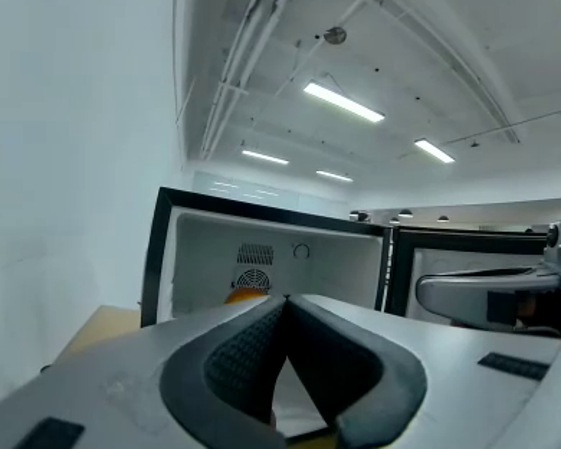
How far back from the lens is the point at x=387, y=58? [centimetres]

196.2 cm

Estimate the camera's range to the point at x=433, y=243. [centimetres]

32.3 cm

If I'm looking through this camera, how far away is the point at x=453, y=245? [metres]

0.303 m

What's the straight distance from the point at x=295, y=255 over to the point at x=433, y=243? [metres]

0.318 m

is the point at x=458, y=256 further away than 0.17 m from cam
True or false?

True

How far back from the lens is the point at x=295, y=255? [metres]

0.552 m

